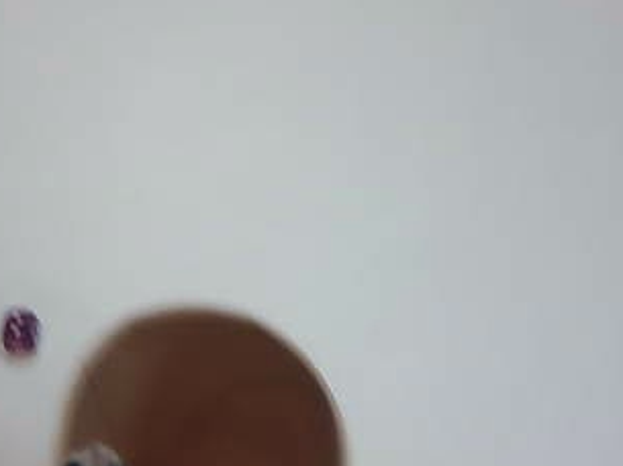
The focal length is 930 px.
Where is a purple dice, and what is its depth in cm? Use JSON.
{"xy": [21, 332], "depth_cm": 34.9}
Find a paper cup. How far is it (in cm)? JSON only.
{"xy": [229, 436], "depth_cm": 29.2}
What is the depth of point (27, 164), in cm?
41.3
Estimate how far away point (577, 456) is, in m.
0.313
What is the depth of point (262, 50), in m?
0.450
